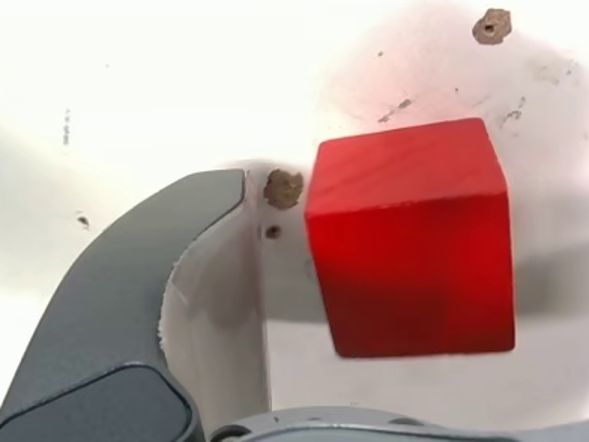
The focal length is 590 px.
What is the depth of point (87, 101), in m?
0.16
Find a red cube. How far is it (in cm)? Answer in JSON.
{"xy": [412, 238], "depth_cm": 11.4}
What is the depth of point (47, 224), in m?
0.19
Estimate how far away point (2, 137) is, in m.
0.17
